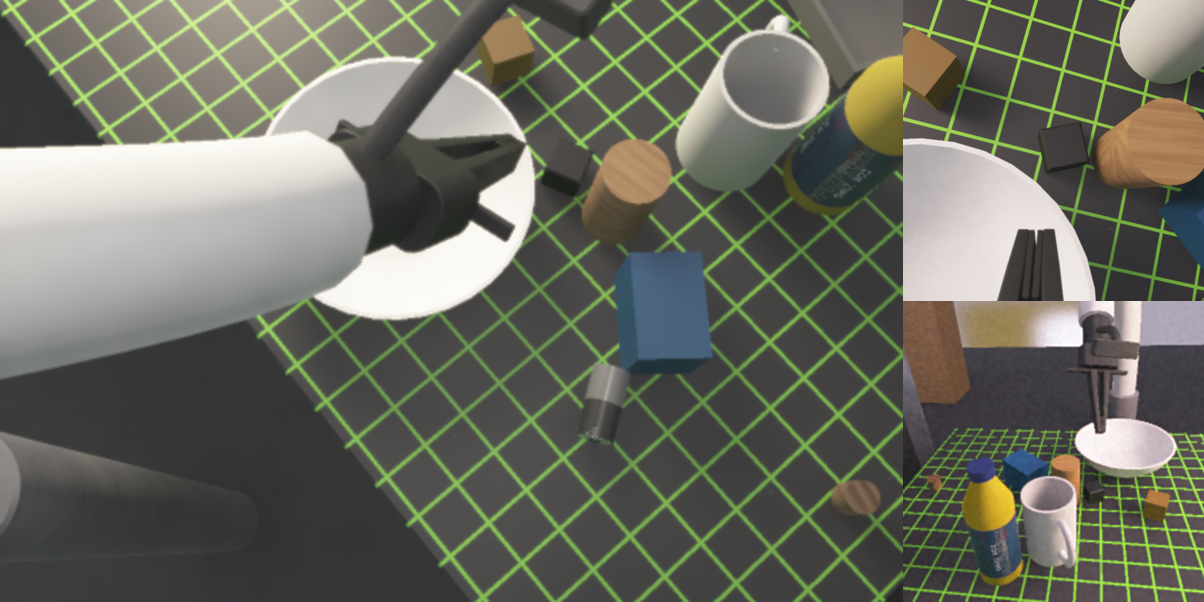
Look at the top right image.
Between the block located at (924, 68) and the cylinder located at (1153, 147), the one lying at greater depth is the block.
Measured in 3D, the distance from the cube located at (1062, 147) to the cylinder located at (1153, 147) is 66 mm.
From the look of it, the cube located at (1062, 147) is 210 mm from the camera.
The camera depth at the point at (1133, 143) is 161 mm.
Measured point to point, the point at (1084, 134) and the block located at (924, 68) are 117 mm apart.
